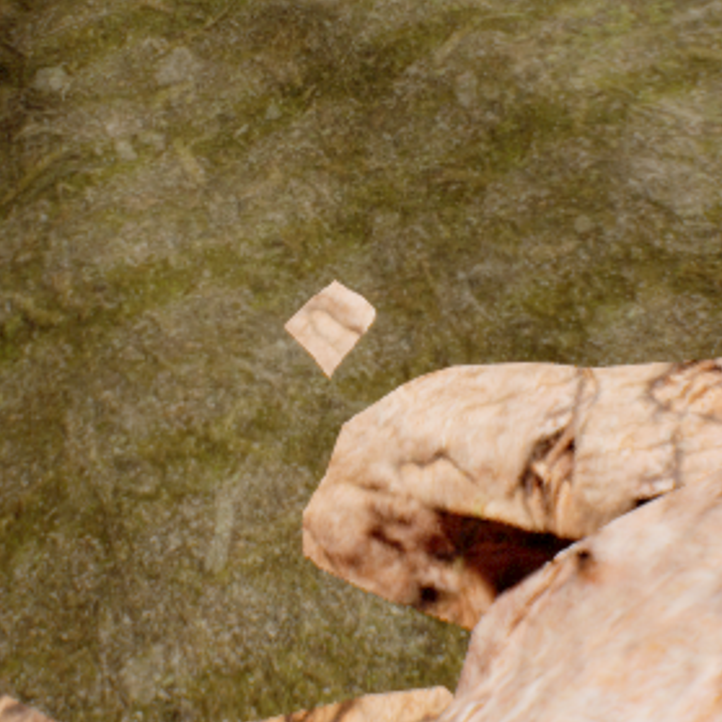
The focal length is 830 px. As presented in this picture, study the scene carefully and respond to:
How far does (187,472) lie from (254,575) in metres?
1.75

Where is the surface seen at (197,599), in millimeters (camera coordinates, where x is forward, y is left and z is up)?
(11498, 2145, -2951)

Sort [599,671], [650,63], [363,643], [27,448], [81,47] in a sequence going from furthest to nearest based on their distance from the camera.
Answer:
[81,47], [650,63], [27,448], [363,643], [599,671]

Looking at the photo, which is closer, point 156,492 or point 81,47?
point 156,492

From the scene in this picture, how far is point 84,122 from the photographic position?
15.7m

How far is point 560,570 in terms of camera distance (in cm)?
1018

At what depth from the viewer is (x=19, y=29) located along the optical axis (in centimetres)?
1725

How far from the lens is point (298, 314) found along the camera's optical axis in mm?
13320

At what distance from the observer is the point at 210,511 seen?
471 inches

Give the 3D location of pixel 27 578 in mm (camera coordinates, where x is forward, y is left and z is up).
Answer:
(12148, 4662, -2886)

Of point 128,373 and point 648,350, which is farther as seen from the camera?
point 128,373

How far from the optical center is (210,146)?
15235mm

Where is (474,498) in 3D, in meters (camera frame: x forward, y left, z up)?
(11.07, -1.41, -1.61)

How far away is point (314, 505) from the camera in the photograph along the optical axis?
11.8 m

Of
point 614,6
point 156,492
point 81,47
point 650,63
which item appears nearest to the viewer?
point 156,492

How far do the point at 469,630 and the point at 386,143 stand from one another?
26.1ft

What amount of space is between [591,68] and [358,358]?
6.57 metres

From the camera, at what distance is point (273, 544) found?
11685mm

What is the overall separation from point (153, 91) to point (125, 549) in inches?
352

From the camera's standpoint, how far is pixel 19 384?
13.5 m

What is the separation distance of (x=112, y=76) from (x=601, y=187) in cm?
1000

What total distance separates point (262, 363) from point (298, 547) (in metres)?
2.81

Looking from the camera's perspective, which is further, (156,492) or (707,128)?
(707,128)
